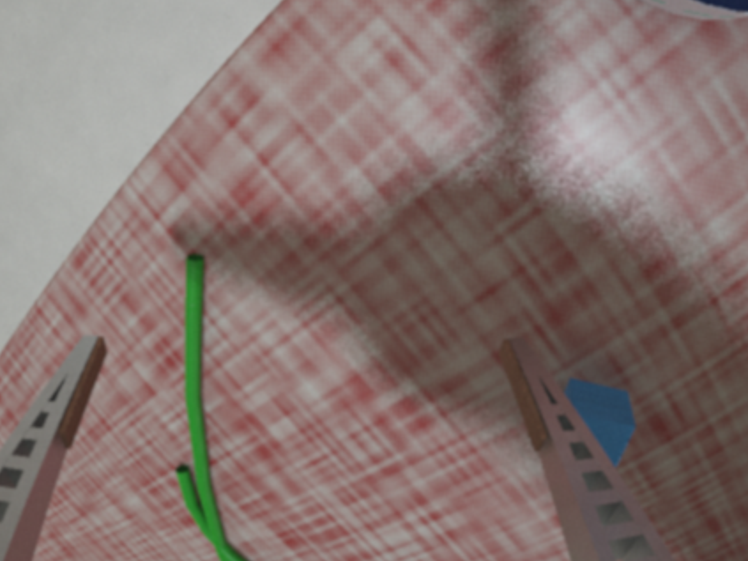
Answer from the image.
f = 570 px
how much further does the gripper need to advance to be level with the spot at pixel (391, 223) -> Around 3.5 cm to go.
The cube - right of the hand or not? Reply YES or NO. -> YES
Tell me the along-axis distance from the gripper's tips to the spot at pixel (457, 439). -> Looks like 1.2 cm.
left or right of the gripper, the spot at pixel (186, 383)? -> Hmm, left.
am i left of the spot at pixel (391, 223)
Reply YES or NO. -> YES
